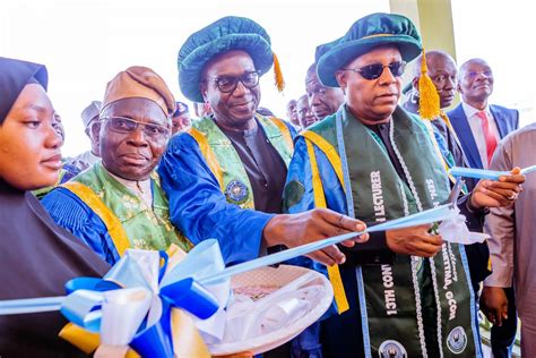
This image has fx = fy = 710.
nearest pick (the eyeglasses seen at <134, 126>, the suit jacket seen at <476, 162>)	eyeglasses
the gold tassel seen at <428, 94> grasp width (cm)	5.8
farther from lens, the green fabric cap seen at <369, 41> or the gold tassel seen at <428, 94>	gold tassel
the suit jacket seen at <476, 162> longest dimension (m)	0.822
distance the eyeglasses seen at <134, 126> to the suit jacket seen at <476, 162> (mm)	1791
